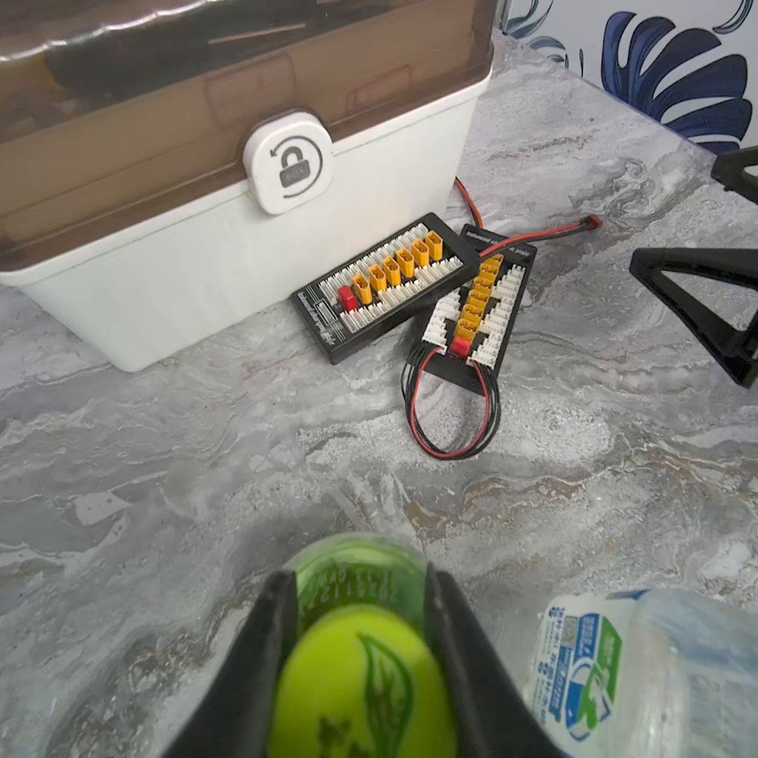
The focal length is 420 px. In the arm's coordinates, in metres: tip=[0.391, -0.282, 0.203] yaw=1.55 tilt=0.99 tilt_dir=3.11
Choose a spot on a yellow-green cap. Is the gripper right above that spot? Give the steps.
Yellow-green cap: at (360, 681)
Going straight down, the gripper lands at: (362, 611)
Offset right in the image ≈ -0.001 m
Offset up in the image ≈ -0.012 m
Image right, in the arm's axes = (cos(yaw), sin(yaw)) = (cos(1.55), sin(1.55)) = (0.021, 1.000)
Image up, in the arm's axes = (-sin(yaw), cos(yaw)) = (-1.000, 0.021)
Move = offset right × image right + offset up × image up = -0.001 × (0.021, 1.000) + (-0.012) × (-1.000, 0.021) = (0.012, -0.001) m
New position = tip + move = (0.391, -0.282) + (0.012, -0.001) = (0.403, -0.283) m
Distance to move = √(0.012² + (-0.001)²) = 0.012 m
Lined up (within 0.02 m)? 0.012 < 0.02, so yes
